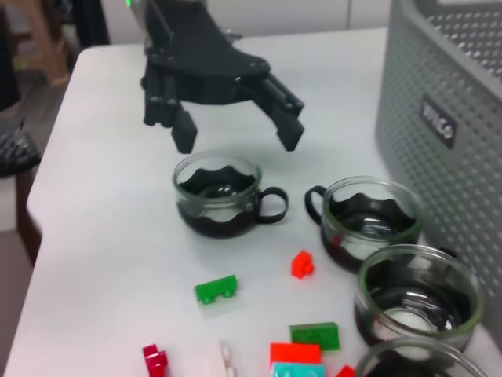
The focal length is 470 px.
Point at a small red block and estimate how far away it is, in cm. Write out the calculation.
Pixel: (302, 266)
Endpoints: (293, 275), (311, 257)
Span in pixels = sqrt((311 - 293)^2 + (275 - 257)^2) = 25 px
Actual span ≈ 1.9 cm
Depth = focal length * actual span / span in pixels = 470 * 1.9 / 25 = 35.7 cm
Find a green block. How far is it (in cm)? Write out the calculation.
Pixel: (323, 334)
Endpoints: (291, 339), (338, 335)
Span in pixels = sqrt((338 - 291)^2 + (339 - 335)^2) = 47 px
Actual span ≈ 3.1 cm
Depth = focal length * actual span / span in pixels = 470 * 3.1 / 47 = 31.0 cm
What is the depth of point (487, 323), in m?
0.319
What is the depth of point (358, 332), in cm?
32.6
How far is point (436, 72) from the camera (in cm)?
33.3
